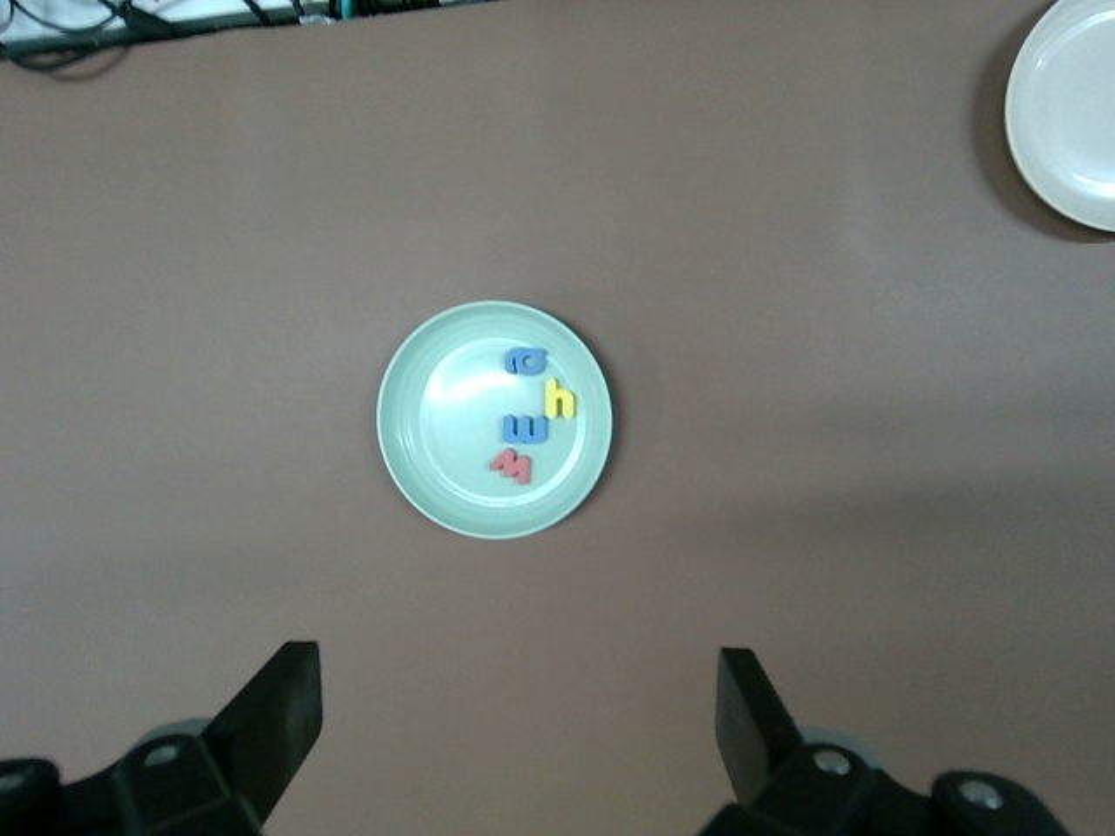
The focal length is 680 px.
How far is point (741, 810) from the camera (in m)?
0.087
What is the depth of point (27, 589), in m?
0.642
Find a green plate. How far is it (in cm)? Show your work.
Pixel: (478, 364)
Edge pixels: (493, 302), (493, 537)
Size in the image = 537 - 302 = 235 px
True size: about 19.9 cm
Distance = focal length * true size / size in the image = 680 * 19.9 / 235 = 57.6 cm
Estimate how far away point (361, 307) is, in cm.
59.6
